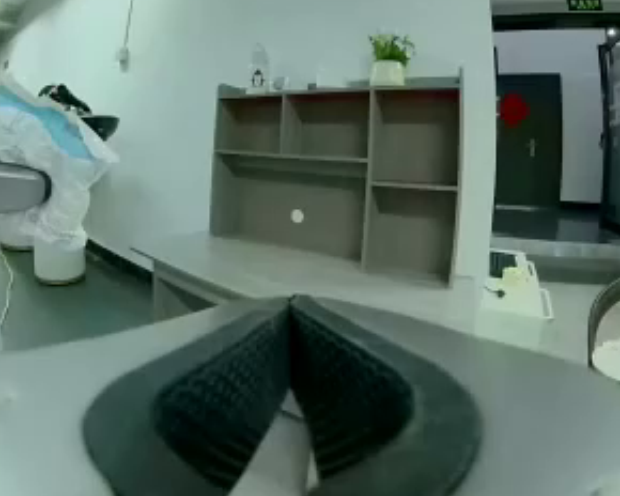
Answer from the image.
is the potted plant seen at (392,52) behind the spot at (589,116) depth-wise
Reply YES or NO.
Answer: NO
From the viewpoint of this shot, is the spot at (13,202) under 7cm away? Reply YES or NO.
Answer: NO
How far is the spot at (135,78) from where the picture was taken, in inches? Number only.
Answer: 59.5
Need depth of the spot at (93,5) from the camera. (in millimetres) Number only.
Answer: 1653
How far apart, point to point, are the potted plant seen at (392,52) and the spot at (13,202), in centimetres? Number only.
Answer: 93.5
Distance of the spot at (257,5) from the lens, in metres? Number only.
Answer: 1.069
